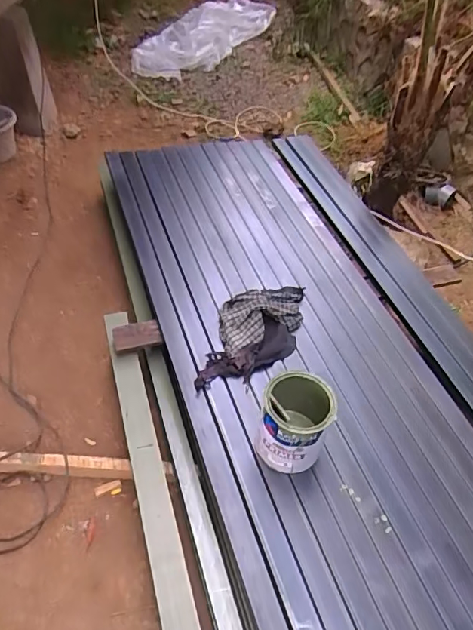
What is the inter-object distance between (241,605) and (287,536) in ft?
0.576

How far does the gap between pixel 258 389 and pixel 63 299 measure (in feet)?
2.984

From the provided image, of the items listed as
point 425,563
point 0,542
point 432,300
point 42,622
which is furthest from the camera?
point 432,300

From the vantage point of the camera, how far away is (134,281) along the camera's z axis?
174.7cm

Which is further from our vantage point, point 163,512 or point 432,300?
point 432,300

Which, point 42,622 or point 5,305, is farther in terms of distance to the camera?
point 5,305

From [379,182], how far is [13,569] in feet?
6.724

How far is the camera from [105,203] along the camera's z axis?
91.55 inches

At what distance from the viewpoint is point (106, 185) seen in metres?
2.322

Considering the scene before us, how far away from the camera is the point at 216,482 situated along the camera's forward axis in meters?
1.123

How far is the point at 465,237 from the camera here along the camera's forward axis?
7.732 feet

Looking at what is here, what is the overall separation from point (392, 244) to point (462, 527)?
1313 mm

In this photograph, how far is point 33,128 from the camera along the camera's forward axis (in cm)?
258.0

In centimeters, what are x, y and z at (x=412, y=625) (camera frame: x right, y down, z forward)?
(35.9, 63.3, 95.0)

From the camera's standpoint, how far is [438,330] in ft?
5.921

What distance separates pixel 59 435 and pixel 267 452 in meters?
0.719

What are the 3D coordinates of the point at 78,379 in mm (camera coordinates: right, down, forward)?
(-537, 221, 1653)

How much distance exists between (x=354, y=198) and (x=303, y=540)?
1.710 meters

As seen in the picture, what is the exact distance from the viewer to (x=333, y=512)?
3.611 feet

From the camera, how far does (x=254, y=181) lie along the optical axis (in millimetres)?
2047

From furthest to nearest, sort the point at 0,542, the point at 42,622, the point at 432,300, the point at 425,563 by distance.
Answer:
the point at 432,300 → the point at 0,542 → the point at 42,622 → the point at 425,563

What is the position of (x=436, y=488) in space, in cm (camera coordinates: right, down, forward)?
(50.7, 43.9, 119.1)
